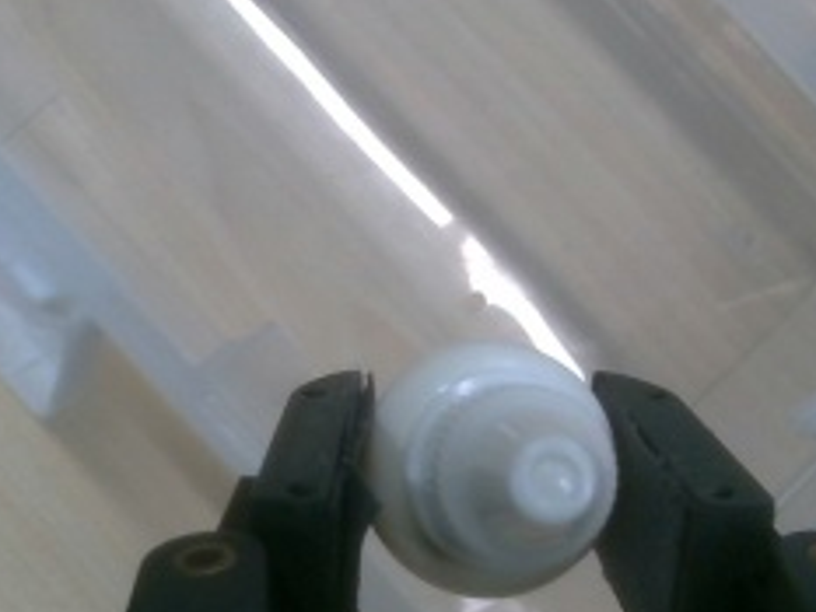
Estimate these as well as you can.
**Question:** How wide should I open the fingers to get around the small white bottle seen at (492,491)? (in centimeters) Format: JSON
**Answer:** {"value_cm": 2.8}

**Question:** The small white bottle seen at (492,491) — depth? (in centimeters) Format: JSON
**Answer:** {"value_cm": 7.8}

